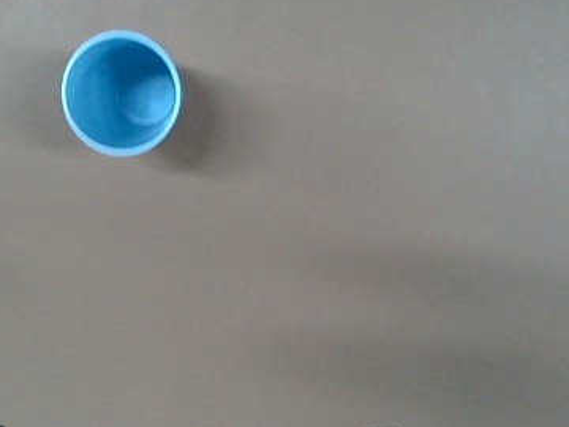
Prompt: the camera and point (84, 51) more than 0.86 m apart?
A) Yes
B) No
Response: B

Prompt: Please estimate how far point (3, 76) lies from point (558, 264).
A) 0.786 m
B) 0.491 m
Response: B

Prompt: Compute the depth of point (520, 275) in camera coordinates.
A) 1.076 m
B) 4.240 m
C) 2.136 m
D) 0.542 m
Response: D

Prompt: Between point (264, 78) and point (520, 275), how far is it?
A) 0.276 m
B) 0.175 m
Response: A

